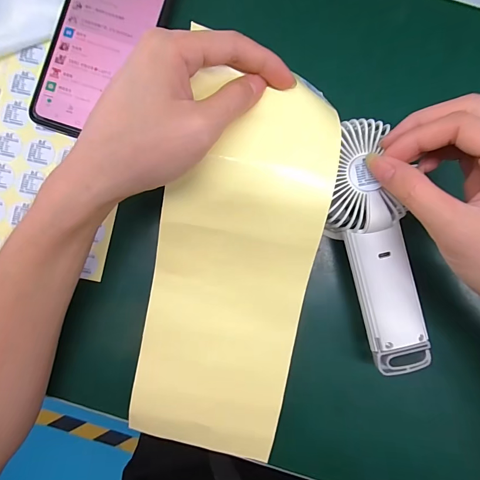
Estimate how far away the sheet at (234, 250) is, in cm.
23.2
